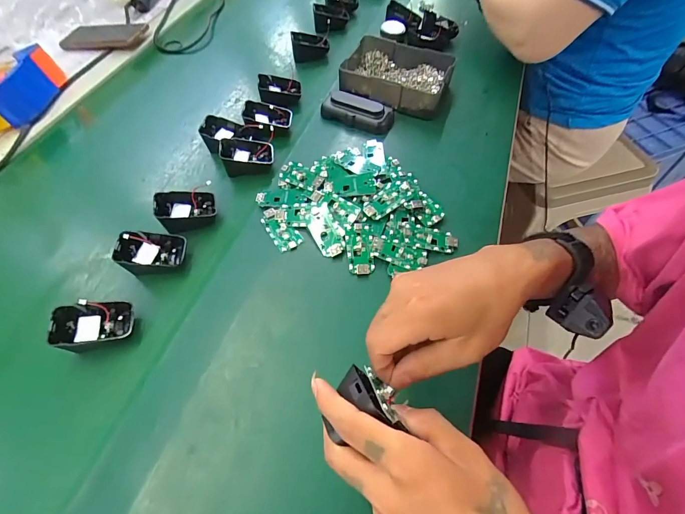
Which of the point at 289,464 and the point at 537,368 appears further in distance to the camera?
the point at 537,368

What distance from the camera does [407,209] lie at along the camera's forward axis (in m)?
0.447

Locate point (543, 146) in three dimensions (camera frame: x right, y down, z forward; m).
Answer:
(0.408, -0.225, 0.739)

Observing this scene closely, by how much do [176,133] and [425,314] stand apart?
20.13 inches

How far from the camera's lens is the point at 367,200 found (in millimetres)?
451

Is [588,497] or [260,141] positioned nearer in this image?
[588,497]

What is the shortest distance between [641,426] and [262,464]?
32.0cm

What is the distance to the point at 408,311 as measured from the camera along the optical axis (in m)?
0.231

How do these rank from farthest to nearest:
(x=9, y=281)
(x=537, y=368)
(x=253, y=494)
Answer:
(x=9, y=281), (x=537, y=368), (x=253, y=494)

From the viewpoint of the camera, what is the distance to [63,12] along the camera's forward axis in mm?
738

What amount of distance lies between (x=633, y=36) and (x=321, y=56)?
1.699ft

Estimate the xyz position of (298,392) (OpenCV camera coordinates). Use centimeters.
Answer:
(-4.2, 12.9, 34.8)

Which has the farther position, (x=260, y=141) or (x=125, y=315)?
(x=260, y=141)

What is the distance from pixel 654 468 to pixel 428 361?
208 millimetres

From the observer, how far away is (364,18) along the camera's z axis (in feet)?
2.556

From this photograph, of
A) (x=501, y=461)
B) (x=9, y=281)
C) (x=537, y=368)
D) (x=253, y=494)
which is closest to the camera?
(x=253, y=494)

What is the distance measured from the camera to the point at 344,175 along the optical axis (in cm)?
47.0

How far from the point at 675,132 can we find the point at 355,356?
132.0cm

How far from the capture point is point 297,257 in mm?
421

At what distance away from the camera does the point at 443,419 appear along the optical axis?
0.775ft

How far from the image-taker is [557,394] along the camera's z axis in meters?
0.430

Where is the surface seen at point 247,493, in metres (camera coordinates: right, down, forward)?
(-0.079, 0.196, 0.302)

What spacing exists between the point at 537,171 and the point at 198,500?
2.682 feet
